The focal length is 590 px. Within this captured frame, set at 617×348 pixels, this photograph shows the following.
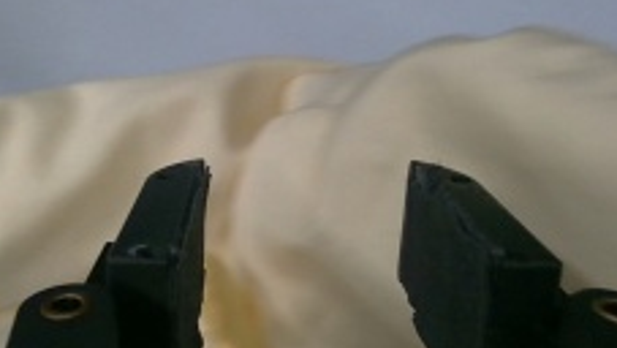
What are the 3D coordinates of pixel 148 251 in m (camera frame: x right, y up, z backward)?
(-0.019, -0.009, -0.068)

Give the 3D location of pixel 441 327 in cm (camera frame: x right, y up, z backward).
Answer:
(1.9, -2.2, -8.7)

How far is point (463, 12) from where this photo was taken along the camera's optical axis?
0.916 ft

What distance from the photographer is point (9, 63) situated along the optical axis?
0.978ft

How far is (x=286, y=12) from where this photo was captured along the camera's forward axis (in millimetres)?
293

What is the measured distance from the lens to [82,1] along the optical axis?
31.9 centimetres

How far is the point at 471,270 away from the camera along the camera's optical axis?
0.078 m

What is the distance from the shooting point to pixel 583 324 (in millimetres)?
70

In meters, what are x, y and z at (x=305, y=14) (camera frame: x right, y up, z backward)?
(-0.002, 0.078, -0.290)

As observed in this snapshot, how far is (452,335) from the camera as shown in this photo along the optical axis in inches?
3.28

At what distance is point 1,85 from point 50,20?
4.9cm

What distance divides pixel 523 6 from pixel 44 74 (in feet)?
0.765

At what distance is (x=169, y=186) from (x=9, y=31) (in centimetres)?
28.2

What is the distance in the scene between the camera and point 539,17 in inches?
10.67

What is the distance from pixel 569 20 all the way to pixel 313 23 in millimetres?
112

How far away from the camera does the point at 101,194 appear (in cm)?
17.1
